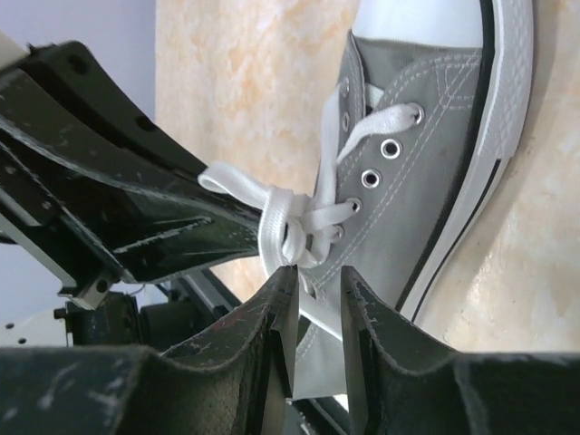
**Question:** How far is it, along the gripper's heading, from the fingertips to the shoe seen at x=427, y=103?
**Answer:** ~53 millimeters.

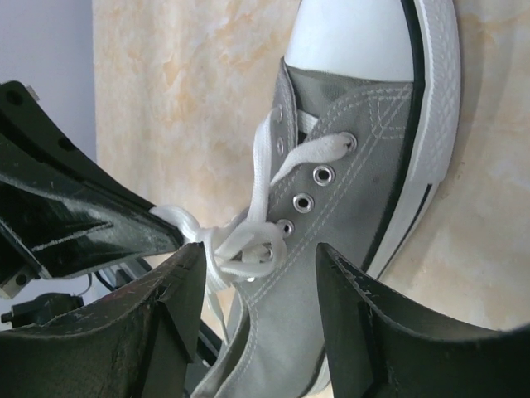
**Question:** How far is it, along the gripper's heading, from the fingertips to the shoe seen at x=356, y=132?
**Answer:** ~34 millimeters.

